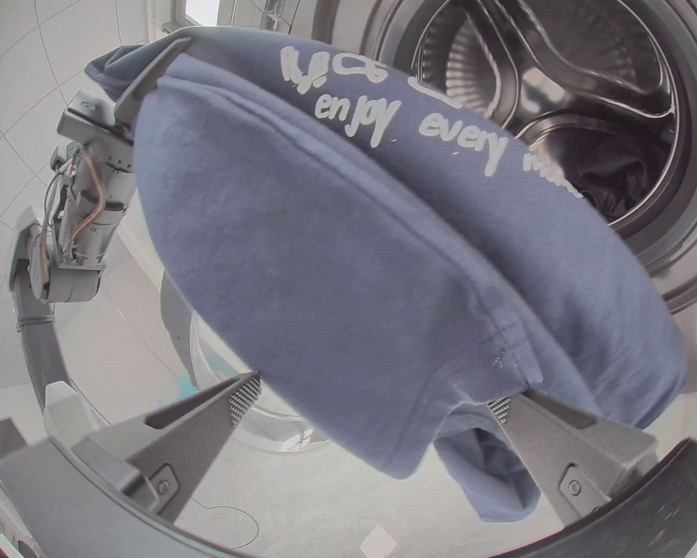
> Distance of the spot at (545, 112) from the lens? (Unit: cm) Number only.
25.4
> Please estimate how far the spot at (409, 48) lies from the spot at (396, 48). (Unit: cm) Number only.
2.1
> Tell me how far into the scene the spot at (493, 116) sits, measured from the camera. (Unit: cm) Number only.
32.7
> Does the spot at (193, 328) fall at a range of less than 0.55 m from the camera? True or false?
True
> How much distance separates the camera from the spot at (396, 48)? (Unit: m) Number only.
0.136
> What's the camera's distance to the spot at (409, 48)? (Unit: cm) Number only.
14.4
